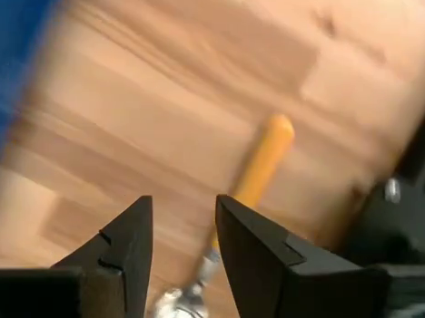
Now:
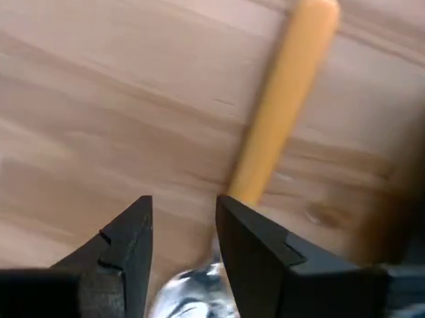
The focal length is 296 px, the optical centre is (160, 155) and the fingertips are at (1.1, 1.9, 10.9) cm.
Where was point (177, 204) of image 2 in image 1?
[173, 239]
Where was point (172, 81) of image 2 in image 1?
[182, 159]
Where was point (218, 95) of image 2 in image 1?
[211, 171]
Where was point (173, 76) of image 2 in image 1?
[183, 156]
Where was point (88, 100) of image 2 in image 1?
[123, 163]
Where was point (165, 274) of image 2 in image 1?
[161, 290]
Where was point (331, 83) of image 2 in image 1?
[286, 175]
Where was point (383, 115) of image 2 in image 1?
[316, 197]
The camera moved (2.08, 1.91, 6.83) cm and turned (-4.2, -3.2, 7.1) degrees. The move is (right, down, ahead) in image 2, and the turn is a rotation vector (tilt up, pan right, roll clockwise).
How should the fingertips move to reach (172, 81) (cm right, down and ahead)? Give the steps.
In image 1: (182, 159)
Lens distortion: small
With the camera's turn undone = (182, 159) rotated by (4.2, 3.2, -7.1) degrees = (198, 133)
Parallax in y = 133 − 81 = 52 px
Pixels from centre = 133 − 155 = -22 px
Depth = (focal length × move down − pixels from centre × move ahead) ÷ parallax = (296 × 1.91 − (-22) × 6.83) ÷ 52 = (565.36 − (-150.26)) ÷ 52 = 715.62 ÷ 52 = 13.8 cm
Right of the camera = (x − centre x) × depth ÷ focal length = (172 − 160) × 13.8 ÷ 296 = 0.6 cm
Down from the camera = (y − centre y) × depth ÷ focal length = (81 − 155) × 13.8 ÷ 296 = -3.5 cm
From the fingertips = (right, down, depth) − fingertips = (0.6, -3.5, 13.8) − (1.1, 1.9, 10.9) = (-0.5, -5.4, 2.9) cm
Would closing now pinch that exact spot? no
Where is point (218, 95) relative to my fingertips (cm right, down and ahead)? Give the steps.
In image 1: (211, 171)
Lens distortion: small
With the camera's turn undone = (211, 171) rotated by (4.2, 3.2, -7.1) degrees = (228, 142)
Parallax in y = 142 − 95 = 47 px
Pixels from centre = 142 − 155 = -13 px
Depth = (focal length × move down − pixels from centre × move ahead) ÷ parallax = (296 × 1.91 − (-13) × 6.83) ÷ 47 = (565.36 − (-88.79)) ÷ 47 = 654.15 ÷ 47 = 13.9 cm
Right of the camera = (x − centre x) × depth ÷ focal length = (218 − 160) × 13.9 ÷ 296 = 2.7 cm
Down from the camera = (y − centre y) × depth ÷ focal length = (95 − 155) × 13.9 ÷ 296 = -2.8 cm
From the fingertips = (right, down, depth) − fingertips = (2.7, -2.8, 13.9) − (1.1, 1.9, 10.9) = (1.6, -4.7, 3.0) cm
Would closing now pinch that exact spot? no
